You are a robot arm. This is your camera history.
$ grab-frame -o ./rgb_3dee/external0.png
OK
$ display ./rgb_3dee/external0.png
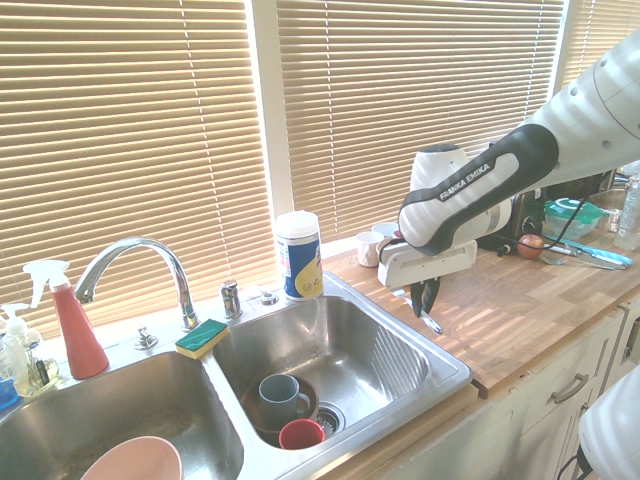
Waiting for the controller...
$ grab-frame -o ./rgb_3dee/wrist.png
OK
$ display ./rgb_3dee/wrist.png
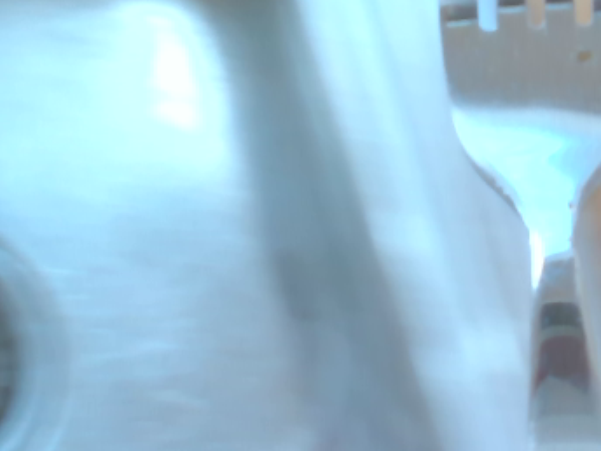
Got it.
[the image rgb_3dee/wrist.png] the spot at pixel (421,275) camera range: 0.231 m
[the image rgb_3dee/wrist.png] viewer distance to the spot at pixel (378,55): 0.233 m
